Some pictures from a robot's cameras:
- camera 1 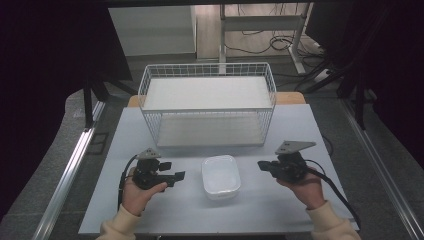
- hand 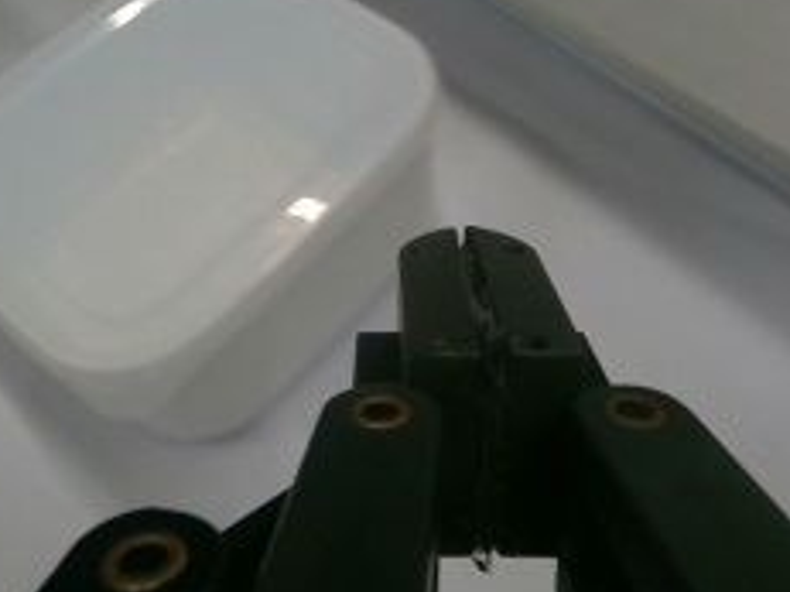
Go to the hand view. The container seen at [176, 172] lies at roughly 187 millimetres from the camera.
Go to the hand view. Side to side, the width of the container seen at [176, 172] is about 123 millimetres.
